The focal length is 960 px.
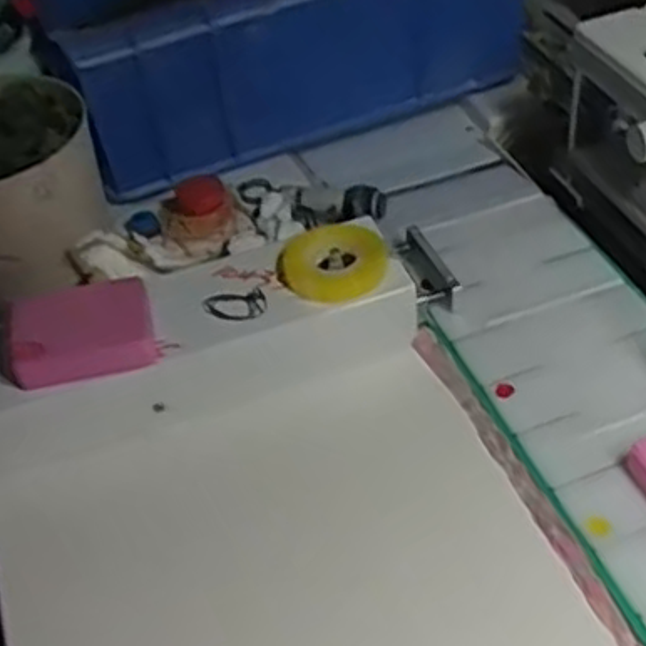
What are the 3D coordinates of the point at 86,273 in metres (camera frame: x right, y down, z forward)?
(-0.132, -0.027, 0.547)

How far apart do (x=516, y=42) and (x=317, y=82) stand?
0.543 feet

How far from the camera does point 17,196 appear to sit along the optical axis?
0.508 m

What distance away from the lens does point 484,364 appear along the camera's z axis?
0.528 m

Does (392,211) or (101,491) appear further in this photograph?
(392,211)

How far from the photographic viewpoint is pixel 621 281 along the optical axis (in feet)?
1.856

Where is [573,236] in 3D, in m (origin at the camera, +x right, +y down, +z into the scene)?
(0.155, -0.053, 0.600)

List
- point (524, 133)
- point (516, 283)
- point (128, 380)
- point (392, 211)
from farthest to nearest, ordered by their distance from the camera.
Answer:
point (524, 133)
point (392, 211)
point (516, 283)
point (128, 380)

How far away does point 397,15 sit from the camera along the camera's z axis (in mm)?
679

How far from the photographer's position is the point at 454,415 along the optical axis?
51.1 centimetres

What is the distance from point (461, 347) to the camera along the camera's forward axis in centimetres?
54.1

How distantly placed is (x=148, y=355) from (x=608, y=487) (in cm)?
23.8

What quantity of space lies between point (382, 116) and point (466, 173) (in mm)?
87

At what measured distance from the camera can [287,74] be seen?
67.1 centimetres

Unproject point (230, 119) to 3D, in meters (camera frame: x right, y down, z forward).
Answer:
(-0.064, -0.141, 0.689)

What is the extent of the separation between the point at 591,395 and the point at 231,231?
23.3cm

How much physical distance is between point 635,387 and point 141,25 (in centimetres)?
35.7

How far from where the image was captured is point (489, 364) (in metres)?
0.527

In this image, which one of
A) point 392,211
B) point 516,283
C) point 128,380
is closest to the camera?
point 128,380

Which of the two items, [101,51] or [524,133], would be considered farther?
[524,133]

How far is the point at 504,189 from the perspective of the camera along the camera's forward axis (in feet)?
2.148

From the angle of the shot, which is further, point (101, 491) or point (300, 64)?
point (300, 64)

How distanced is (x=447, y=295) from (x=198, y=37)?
22.4cm
